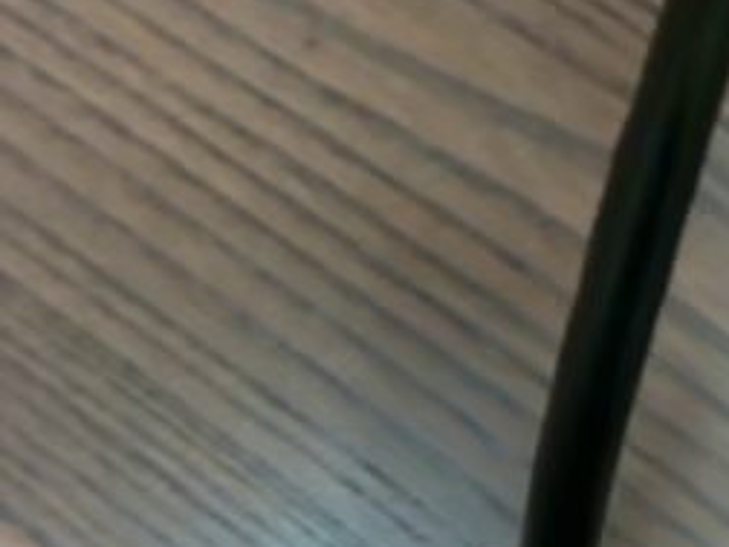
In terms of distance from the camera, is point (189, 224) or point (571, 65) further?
point (189, 224)

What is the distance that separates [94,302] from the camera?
178 millimetres

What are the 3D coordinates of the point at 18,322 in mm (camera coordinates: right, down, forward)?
(-60, 9, 183)

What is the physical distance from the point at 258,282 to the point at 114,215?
0.03 metres

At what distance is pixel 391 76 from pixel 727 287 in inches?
2.51

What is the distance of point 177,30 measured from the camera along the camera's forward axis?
16.6 cm

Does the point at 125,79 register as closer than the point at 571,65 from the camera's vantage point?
No

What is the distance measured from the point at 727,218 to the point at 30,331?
124mm

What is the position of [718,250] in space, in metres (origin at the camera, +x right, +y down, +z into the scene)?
(0.056, -0.004, 0.141)

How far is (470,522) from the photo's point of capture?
0.16 meters

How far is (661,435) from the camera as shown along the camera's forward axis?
147 millimetres

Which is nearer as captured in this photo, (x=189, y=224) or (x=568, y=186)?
(x=568, y=186)

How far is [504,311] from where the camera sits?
0.504 feet

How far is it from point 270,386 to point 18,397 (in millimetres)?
48

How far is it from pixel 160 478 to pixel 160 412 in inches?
0.48

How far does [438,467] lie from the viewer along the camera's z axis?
0.16 metres

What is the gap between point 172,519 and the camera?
0.18 meters

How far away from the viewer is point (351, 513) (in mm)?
167

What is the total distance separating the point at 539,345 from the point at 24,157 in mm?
96

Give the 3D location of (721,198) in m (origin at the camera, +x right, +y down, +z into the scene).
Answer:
(0.056, -0.012, 0.140)

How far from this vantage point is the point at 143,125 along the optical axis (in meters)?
0.17
